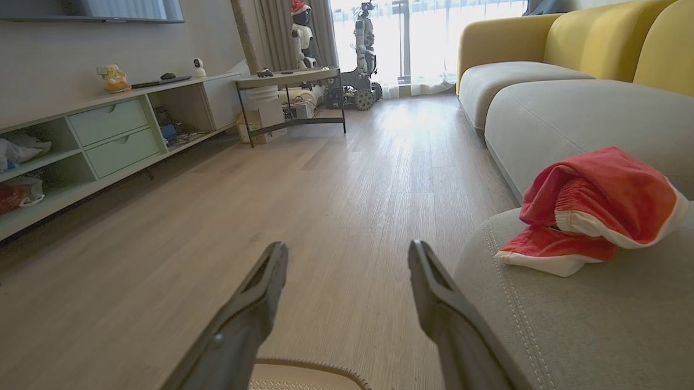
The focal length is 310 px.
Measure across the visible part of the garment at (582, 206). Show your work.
Physical size ≈ 10.8 cm
Opposite edges: (565, 159), (602, 260)
Apparent size = sqrt((602 - 565)^2 + (260 - 159)^2) = 108 px
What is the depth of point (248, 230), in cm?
121.2
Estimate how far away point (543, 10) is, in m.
2.71
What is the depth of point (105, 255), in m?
1.17
